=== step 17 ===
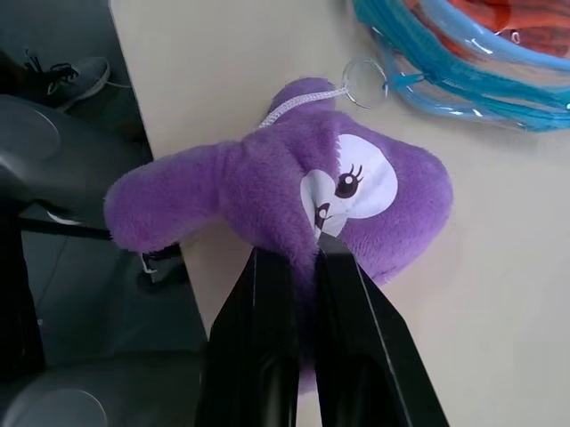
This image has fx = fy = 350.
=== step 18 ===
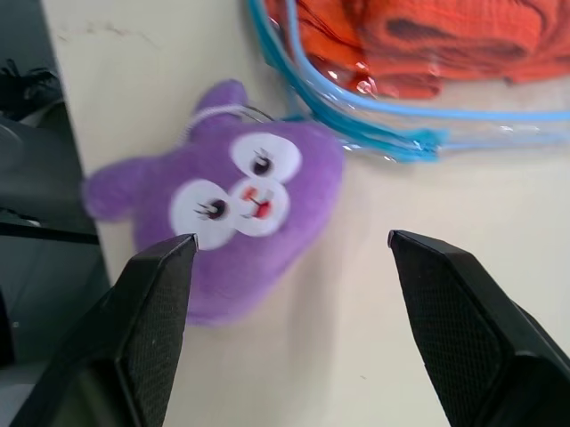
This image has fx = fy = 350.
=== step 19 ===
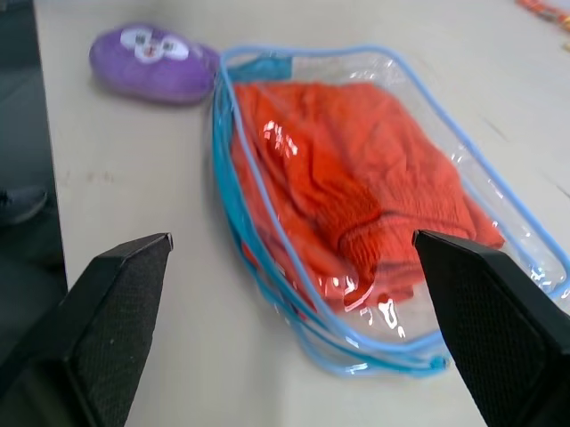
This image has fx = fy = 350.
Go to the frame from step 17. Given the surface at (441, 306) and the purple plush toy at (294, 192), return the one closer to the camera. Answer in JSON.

{"value": "purple plush toy at (294, 192)"}

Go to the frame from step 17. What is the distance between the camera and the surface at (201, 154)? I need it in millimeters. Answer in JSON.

{"value_mm": 97}

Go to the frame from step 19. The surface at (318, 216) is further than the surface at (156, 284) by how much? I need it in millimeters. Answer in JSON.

{"value_mm": 113}

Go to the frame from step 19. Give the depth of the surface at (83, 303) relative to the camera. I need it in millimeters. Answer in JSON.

{"value_mm": 62}

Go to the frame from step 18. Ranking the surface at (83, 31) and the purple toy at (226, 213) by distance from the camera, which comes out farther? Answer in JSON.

{"value": "surface at (83, 31)"}

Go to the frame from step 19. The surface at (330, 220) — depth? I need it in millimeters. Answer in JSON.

{"value_mm": 201}

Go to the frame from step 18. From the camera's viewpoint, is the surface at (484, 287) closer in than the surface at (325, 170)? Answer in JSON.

{"value": true}

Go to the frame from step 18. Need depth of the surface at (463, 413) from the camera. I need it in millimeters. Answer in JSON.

{"value_mm": 66}

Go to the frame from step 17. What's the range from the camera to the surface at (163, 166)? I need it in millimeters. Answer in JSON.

{"value_mm": 100}

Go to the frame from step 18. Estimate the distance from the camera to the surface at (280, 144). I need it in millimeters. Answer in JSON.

{"value_mm": 138}

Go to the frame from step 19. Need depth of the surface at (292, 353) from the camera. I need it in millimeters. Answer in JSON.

{"value_mm": 189}

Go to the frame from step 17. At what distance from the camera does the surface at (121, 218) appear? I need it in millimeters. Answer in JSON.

{"value_mm": 99}

